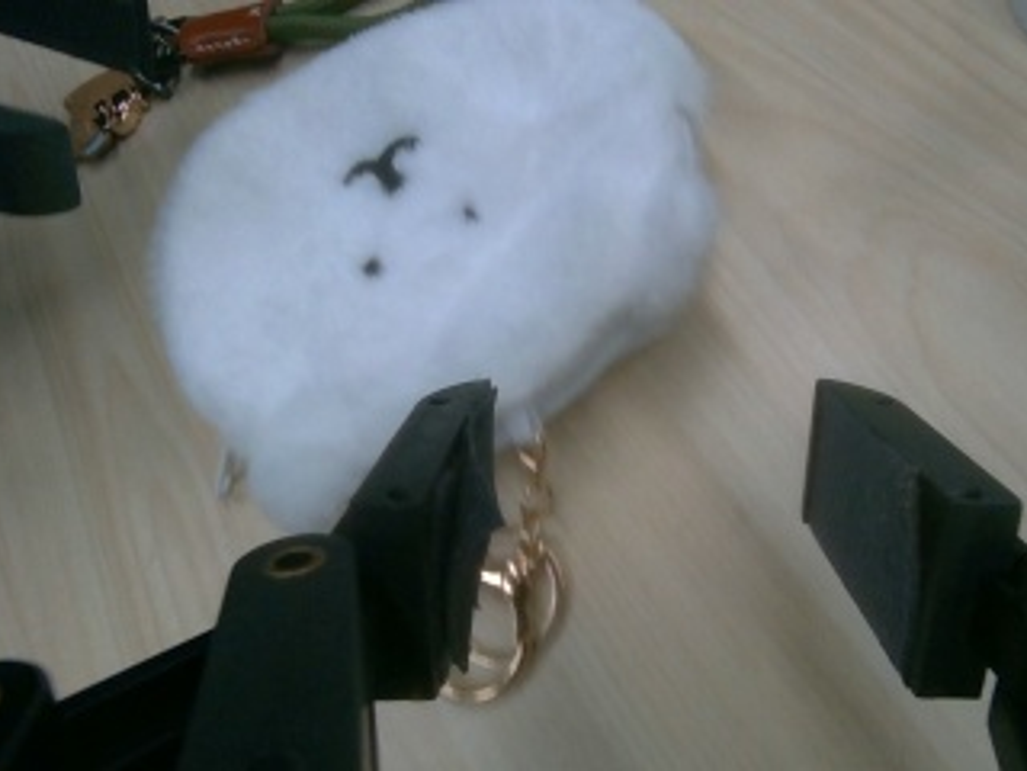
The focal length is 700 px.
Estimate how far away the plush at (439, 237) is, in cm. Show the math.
True size: about 13.5 cm
Opposite edges: (172, 359), (701, 118)
Size in the image = sqrt((701 - 172)^2 + (359 - 118)^2) = 581 px
Depth = focal length * true size / size in the image = 700 * 13.5 / 581 = 16.3 cm
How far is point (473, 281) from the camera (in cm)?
15.6
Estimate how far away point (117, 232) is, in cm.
22.8
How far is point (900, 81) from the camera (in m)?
0.173
